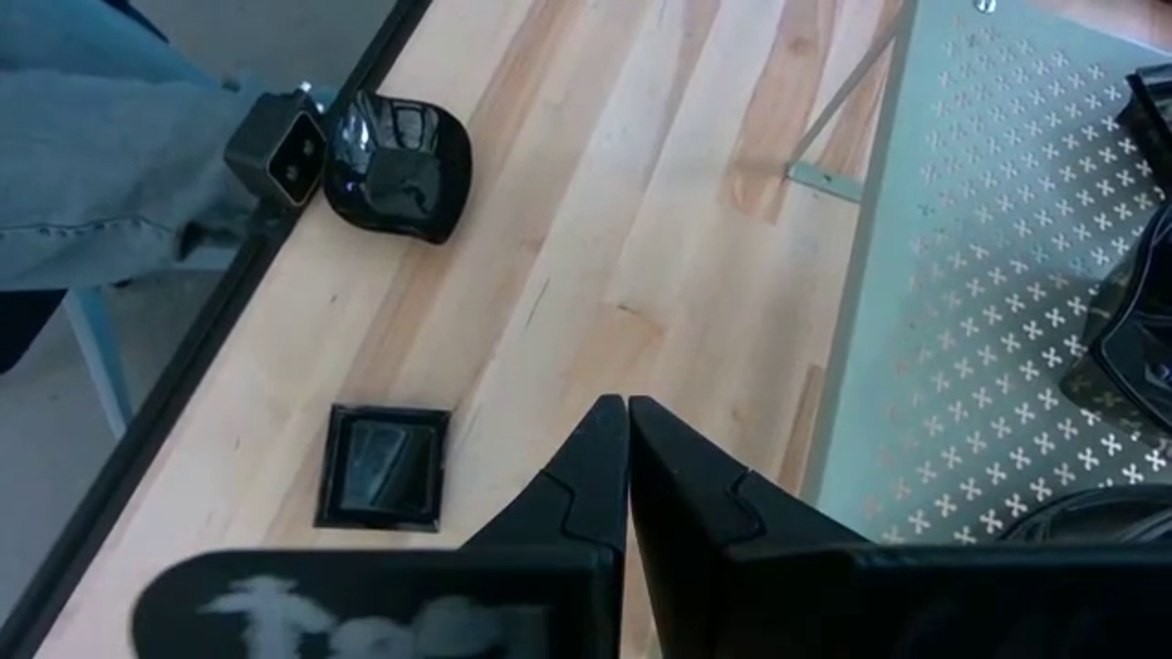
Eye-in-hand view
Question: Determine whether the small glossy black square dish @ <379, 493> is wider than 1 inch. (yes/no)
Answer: yes

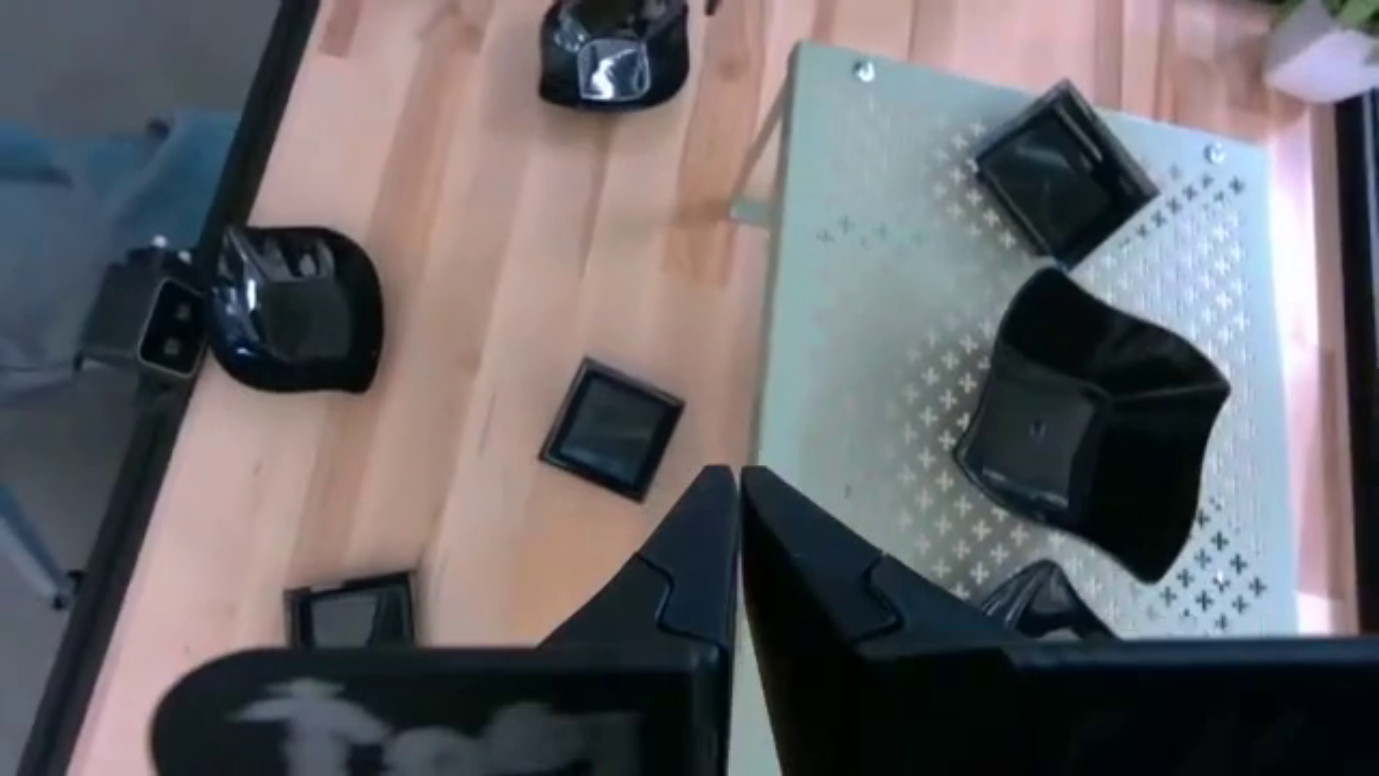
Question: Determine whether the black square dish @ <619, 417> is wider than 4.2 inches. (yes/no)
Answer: no

